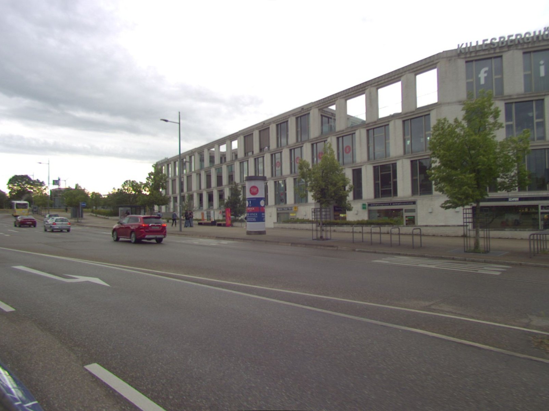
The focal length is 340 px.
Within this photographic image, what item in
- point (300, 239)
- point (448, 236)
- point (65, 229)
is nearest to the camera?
point (300, 239)

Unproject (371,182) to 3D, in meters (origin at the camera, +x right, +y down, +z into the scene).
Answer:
(10.18, -2.34, 35.92)

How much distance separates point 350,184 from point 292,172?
27.6 m

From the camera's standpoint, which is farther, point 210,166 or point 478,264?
point 210,166

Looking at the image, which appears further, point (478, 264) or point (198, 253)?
point (198, 253)

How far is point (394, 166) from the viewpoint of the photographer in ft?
116

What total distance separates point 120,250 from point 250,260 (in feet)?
22.8

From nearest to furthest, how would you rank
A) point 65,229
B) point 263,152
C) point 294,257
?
point 294,257 → point 65,229 → point 263,152

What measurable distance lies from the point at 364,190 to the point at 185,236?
1974 centimetres

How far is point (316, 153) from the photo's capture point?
140 ft

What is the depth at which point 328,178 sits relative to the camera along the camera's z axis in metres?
19.1

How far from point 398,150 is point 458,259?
73.4 ft

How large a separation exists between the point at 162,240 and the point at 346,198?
34.7 ft

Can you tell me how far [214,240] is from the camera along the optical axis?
2327 centimetres

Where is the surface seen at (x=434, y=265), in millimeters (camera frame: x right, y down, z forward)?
(5292, 1941, 11337)

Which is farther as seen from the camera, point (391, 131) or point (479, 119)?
point (391, 131)

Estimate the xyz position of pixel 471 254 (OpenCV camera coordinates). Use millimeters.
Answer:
(7727, 1877, 13439)

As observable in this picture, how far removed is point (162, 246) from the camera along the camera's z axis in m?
18.8

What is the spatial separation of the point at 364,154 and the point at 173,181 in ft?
176

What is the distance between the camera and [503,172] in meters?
14.2

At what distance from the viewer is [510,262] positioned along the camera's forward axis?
1171 cm

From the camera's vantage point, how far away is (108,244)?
20.0 meters

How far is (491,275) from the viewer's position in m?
9.65
